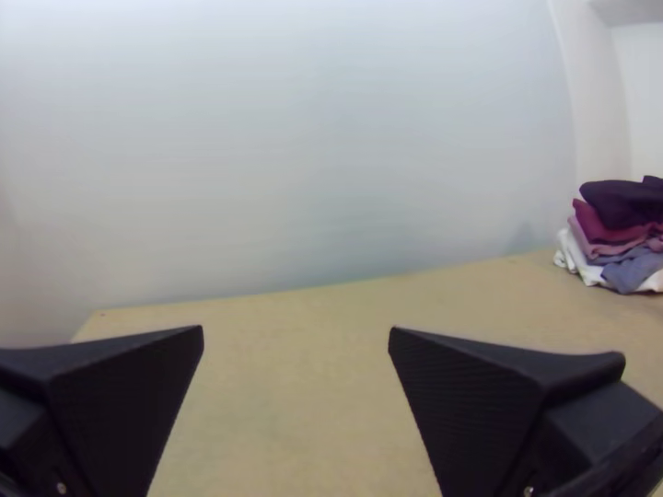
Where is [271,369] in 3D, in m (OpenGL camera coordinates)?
(-0.063, -0.132, -0.323)

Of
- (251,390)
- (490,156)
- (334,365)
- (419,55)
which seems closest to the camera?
(251,390)

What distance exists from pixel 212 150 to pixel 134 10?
340 mm

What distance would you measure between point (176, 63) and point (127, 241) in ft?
1.087

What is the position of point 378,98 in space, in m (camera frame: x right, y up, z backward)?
(0.098, 0.294, -0.575)

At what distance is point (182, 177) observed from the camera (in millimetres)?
492

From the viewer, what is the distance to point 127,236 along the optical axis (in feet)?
1.563

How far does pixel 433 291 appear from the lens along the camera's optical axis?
1.714 ft

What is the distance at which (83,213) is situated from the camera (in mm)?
438

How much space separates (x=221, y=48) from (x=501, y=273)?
2.261 feet

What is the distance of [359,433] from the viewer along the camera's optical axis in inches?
9.16

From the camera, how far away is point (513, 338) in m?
0.358

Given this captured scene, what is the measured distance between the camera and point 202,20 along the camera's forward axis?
1.423ft

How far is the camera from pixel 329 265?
0.617 meters

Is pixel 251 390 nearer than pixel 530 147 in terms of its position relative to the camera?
Yes

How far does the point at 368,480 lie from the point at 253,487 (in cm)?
8.3

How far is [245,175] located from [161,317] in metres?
0.279

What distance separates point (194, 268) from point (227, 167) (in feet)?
0.624

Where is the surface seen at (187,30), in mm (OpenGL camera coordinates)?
(-245, 398, -430)

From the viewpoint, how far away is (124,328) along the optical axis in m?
0.393

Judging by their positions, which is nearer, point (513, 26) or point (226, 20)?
point (226, 20)

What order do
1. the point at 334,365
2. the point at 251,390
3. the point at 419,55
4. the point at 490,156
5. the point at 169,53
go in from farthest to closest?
the point at 490,156 → the point at 419,55 → the point at 169,53 → the point at 334,365 → the point at 251,390
